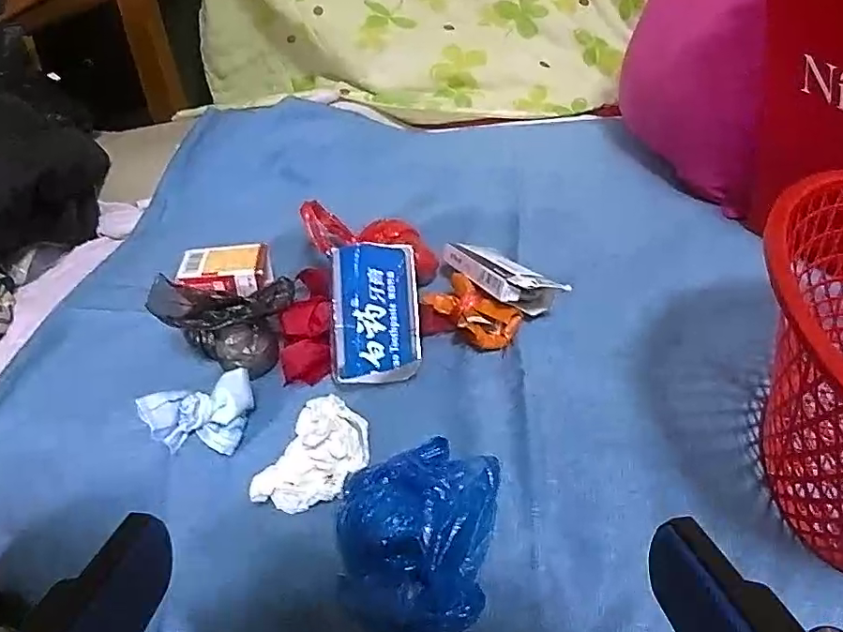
**If the aim is to nudge the orange wrapper so it ends up further from the white paper wad at x=315, y=454, should the gripper contact the orange wrapper on its left or right side from the camera's perspective?**
left

**Placing cropped thumbnails of the pale blue wad at x=203, y=416 and the orange wrapper side by side in their original left-to-right order, which would be at the right end, the orange wrapper or the pale blue wad at x=203, y=416?**
the orange wrapper

**If you faced the camera, which of your ears, left or right, would be nearer to the blue towel at x=585, y=297?**
left

